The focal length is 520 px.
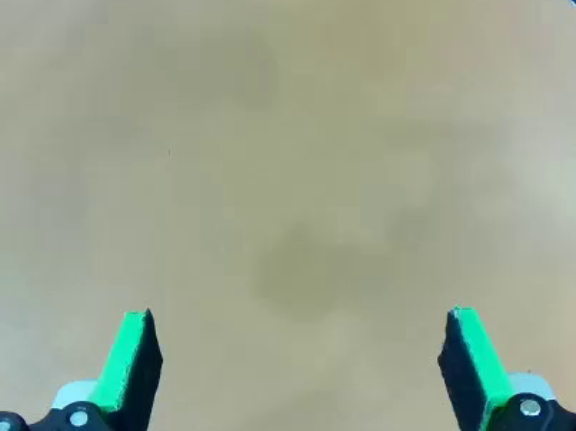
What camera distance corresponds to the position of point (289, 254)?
0.308m

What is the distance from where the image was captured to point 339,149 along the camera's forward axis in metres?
0.315

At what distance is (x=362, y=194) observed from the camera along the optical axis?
315 millimetres

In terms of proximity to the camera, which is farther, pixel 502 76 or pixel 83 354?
pixel 502 76

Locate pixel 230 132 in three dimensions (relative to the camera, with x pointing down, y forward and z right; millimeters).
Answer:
(-50, 308, -35)

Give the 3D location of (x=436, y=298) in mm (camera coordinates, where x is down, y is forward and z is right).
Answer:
(54, 316, 94)

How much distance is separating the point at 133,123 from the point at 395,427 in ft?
0.824

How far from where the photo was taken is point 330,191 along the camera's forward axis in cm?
31.3

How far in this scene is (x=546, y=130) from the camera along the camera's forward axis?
33.3cm

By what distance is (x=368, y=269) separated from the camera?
31.3 cm

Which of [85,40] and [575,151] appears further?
[575,151]

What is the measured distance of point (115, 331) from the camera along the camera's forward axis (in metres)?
0.294

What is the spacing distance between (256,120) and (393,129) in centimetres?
8.7

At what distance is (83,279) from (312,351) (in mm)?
145

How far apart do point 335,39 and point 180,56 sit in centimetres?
9.9

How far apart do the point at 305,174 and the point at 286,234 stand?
38 millimetres

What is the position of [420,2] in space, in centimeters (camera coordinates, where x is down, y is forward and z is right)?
(-14.7, 32.7, 9.1)

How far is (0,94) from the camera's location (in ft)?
0.962

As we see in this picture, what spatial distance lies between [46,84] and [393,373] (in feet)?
0.934

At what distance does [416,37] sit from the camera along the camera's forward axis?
12.80 inches

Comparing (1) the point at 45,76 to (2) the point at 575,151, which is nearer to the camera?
(1) the point at 45,76
